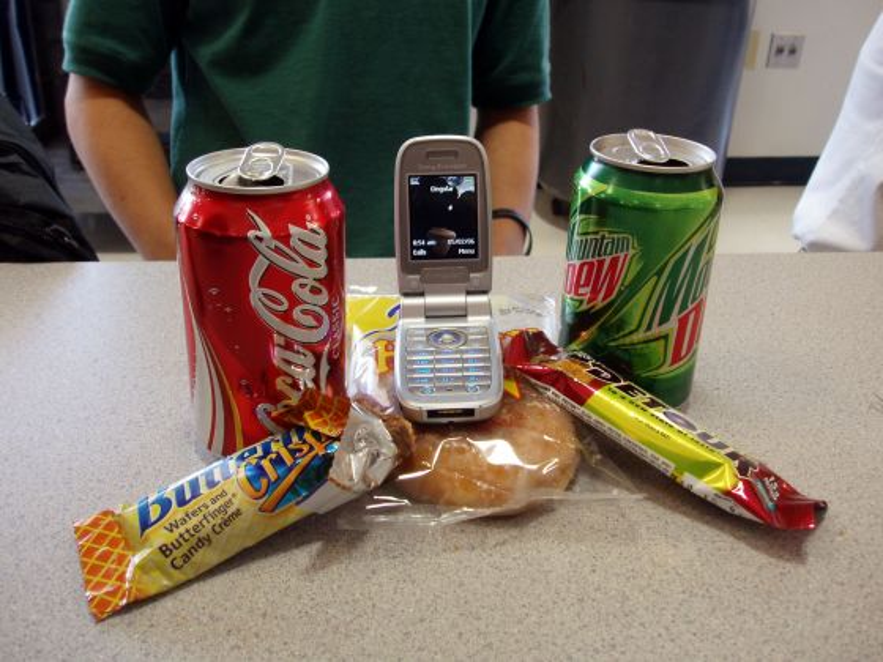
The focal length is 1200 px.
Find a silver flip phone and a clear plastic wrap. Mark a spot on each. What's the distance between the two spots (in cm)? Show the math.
Silver flip phone: pixel (445, 284), depth ≈ 53.0 cm
Clear plastic wrap: pixel (473, 448), depth ≈ 49.2 cm
Offset in the image plane ≈ 7.0 cm
Depth offset = 53.0 − 49.2 = 3.8 cm
Total distance = √(offset in the image plane² + depth offset²) = √(7.0² + 3.8²) = 8.0 cm
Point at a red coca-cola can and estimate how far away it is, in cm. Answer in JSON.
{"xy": [260, 289], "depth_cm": 46.1}
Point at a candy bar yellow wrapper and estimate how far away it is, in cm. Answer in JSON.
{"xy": [226, 508], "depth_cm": 45.9}
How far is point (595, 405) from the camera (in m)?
0.501
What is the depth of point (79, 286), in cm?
65.8
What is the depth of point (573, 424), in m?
0.514
